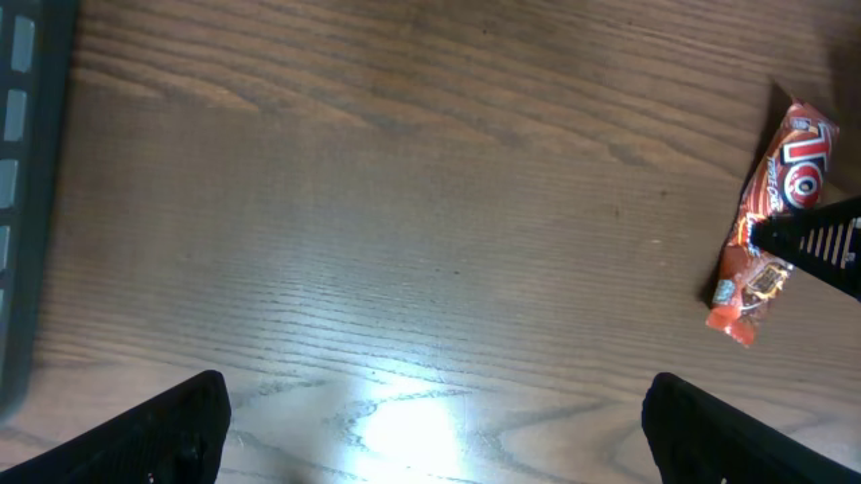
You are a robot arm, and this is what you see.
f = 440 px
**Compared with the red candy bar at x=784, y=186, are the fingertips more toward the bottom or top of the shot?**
bottom

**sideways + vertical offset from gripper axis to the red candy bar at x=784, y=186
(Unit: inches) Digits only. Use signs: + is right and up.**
(10.0, -1.1)

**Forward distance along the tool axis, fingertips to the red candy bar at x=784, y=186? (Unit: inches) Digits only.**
9.0

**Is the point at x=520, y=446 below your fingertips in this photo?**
yes

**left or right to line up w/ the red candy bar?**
right

